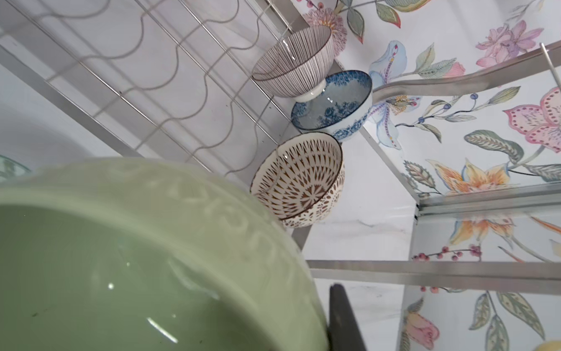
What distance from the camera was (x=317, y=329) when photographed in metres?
0.072

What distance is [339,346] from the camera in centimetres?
7.0

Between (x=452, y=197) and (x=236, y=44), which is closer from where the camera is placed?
(x=236, y=44)

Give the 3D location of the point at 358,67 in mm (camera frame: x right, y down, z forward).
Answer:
(149, -193, 497)

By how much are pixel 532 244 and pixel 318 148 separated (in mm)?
470

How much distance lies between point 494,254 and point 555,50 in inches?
17.22

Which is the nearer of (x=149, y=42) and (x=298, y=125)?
(x=149, y=42)

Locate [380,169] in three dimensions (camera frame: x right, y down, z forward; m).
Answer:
(0.210, -0.015, 0.562)

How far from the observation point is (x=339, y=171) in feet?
0.888

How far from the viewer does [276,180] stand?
1.147 feet

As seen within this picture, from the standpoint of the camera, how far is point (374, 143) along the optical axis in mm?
594

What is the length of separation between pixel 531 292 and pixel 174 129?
11.88 inches

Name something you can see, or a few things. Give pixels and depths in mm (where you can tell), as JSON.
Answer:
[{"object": "ribbed bowl", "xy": [293, 67]}, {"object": "blue floral bowl", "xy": [331, 106], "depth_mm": 416}, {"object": "brown lattice bowl", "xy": [297, 180], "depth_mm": 356}]

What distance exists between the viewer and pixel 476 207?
1.898 ft

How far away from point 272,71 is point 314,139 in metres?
0.110

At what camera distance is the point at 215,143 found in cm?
31.0

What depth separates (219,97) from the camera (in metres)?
0.319

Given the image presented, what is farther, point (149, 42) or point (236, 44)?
point (236, 44)
